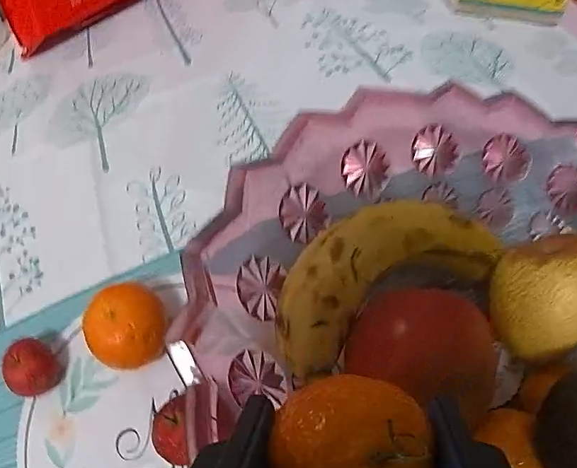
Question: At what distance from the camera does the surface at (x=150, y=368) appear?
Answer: Approximately 0.217 metres.

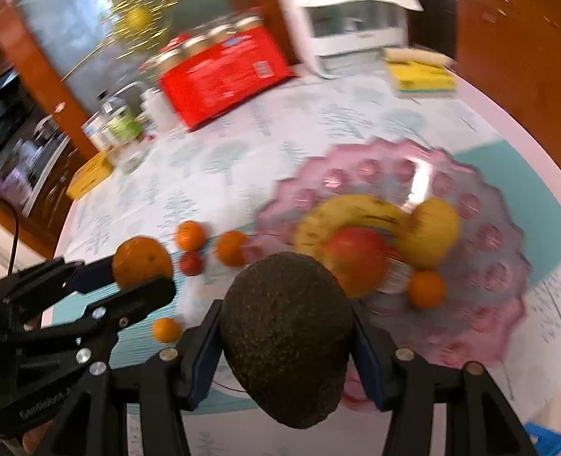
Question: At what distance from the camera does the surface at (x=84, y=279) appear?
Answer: Approximately 0.123 metres.

